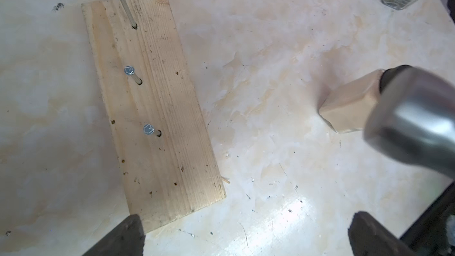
The camera is separated from the nail @ [133, 24] by 20.7 cm.
The estimate for the length of the wooden block @ [170, 174] is 16.8 cm.
